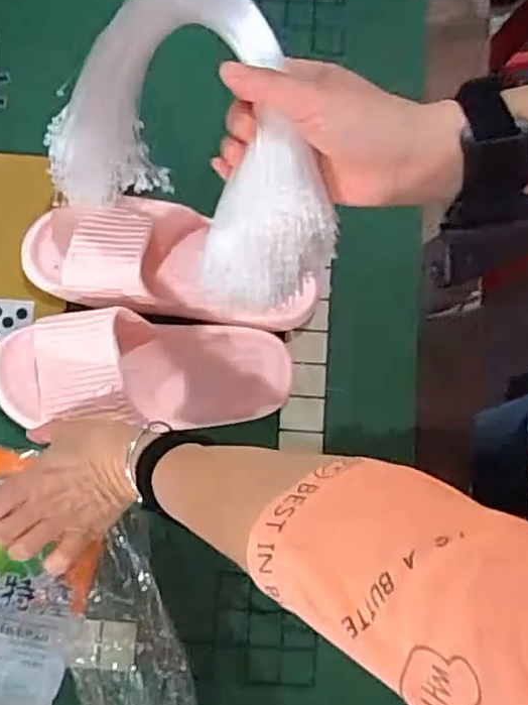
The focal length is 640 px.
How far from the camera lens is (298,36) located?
677 mm

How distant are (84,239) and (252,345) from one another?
0.175 m

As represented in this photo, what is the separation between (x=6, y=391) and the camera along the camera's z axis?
1.800ft

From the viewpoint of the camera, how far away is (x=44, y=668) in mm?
514

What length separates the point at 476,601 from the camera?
8.31 inches

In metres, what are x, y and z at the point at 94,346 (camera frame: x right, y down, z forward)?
(-0.142, -0.004, 0.520)

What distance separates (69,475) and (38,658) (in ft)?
0.610

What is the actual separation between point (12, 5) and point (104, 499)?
50.6 centimetres

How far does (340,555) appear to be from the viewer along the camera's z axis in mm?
254

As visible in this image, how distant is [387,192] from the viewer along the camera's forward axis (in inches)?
14.41

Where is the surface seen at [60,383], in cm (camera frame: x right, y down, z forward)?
(-17.4, 2.7, 53.0)

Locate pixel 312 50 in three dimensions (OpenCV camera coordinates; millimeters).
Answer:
(47, -314, 683)

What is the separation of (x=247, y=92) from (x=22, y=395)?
0.327 meters

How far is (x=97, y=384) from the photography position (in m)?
0.523

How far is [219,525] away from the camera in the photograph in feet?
1.699

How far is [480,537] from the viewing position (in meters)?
0.228

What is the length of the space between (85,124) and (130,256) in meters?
0.108
